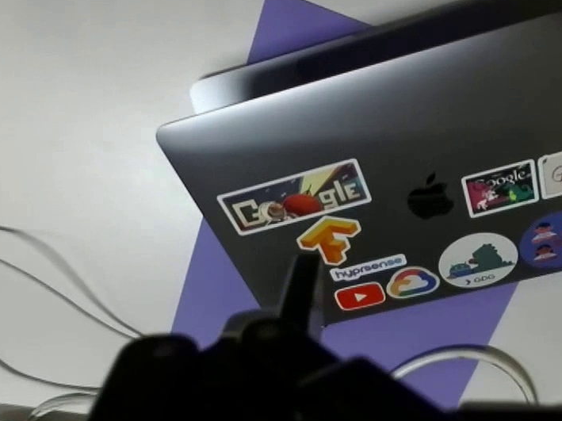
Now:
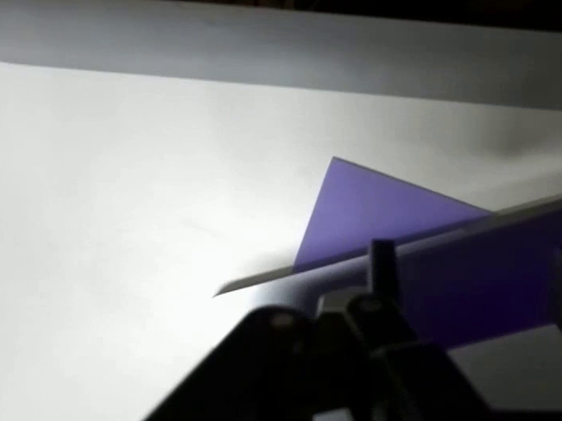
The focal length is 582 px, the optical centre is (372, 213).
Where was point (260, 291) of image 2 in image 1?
[225, 79]
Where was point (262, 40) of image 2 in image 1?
out of view
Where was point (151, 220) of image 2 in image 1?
[153, 30]
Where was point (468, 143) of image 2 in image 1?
out of view
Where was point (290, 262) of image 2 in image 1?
[244, 61]
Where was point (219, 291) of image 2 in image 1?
[199, 79]
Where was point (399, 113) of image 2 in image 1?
out of view
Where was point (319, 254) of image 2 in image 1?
[262, 55]
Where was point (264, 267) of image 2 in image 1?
[227, 63]
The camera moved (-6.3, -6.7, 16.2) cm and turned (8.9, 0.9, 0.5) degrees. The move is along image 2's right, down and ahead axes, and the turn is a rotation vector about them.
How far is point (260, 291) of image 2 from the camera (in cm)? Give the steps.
Match in image 1: (225, 79)
Lens distortion: small
Without the rotation = (225, 79) rotated by (-8.9, -0.9, -0.5) degrees = (218, 173)
Parallax in y = 173 - 291 = -118 px
Pixels from centre = 173 - 213 = -40 px
Depth = (focal length * move down - pixels from centre * move ahead) / parallax = (582 * (-6.7) - (-40) * 16.2) / (-118) = (-3899.4 - (-648)) / (-118) = -3251.4 / (-118) = 27.6 cm
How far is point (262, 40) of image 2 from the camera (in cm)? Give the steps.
Match in image 1: out of view, so can't triangulate
Depth by eye ~ 26.0 cm
